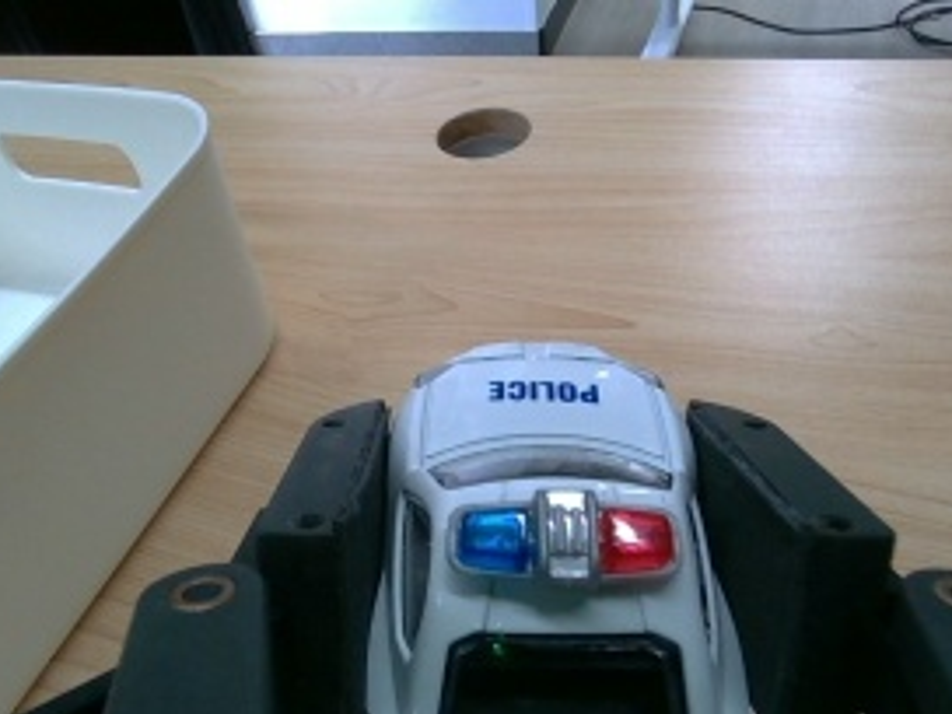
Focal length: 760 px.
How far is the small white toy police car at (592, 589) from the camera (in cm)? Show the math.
True span ≈ 3.7 cm
Edges: (379, 589), (719, 589)
Span in pixels = 719 - 379 = 340 px
Depth = focal length × true span / span in pixels = 760 × 3.7 / 340 = 8.3 cm
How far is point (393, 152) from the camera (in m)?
0.40
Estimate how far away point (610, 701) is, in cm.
7.5
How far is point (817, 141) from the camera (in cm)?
35.3
